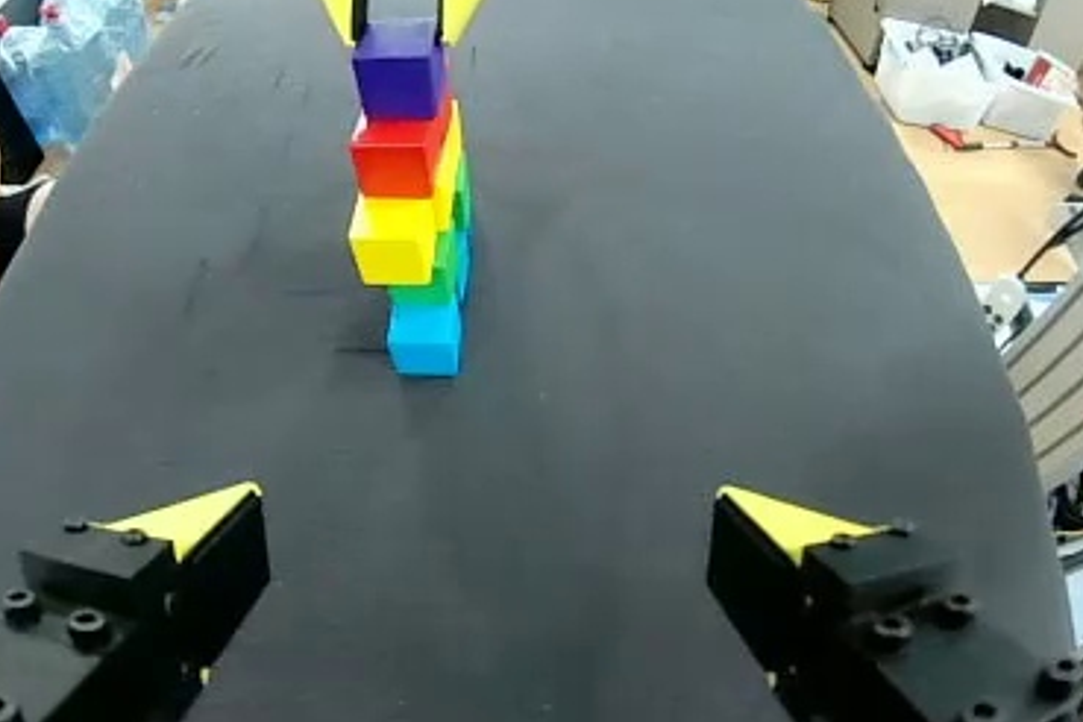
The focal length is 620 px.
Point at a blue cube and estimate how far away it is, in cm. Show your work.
Pixel: (429, 330)
Endpoints: (388, 337), (462, 337)
Span in pixels = 462 - 388 = 74 px
Real span ≈ 3.4 cm
Depth = focal length × real span / span in pixels = 620 × 3.4 / 74 = 28.5 cm
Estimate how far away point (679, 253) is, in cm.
34.5
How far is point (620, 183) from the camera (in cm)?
38.3
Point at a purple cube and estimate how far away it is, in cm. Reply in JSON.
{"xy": [394, 54], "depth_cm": 22.2}
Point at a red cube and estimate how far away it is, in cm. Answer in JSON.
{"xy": [394, 154], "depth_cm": 24.0}
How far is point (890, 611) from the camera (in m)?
0.06
